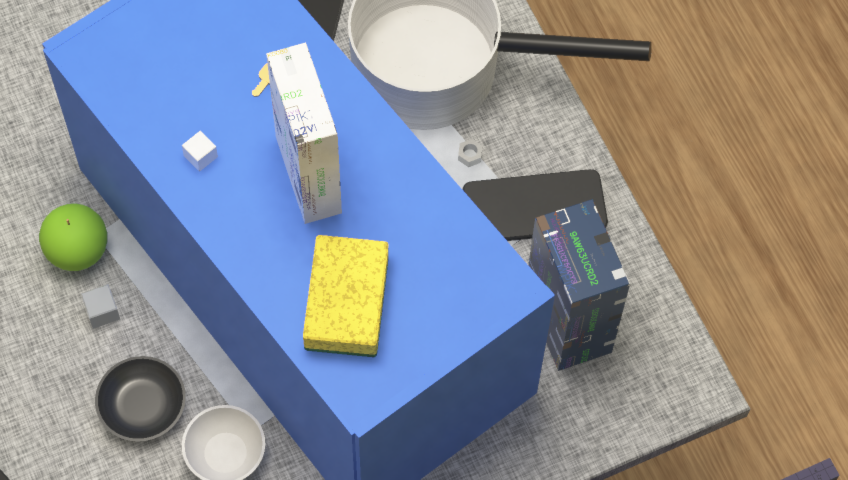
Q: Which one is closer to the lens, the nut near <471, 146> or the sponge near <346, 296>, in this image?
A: The sponge
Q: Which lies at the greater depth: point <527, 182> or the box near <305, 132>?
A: Point <527, 182>
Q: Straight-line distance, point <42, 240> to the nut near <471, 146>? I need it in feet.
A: Roughly 1.6 feet
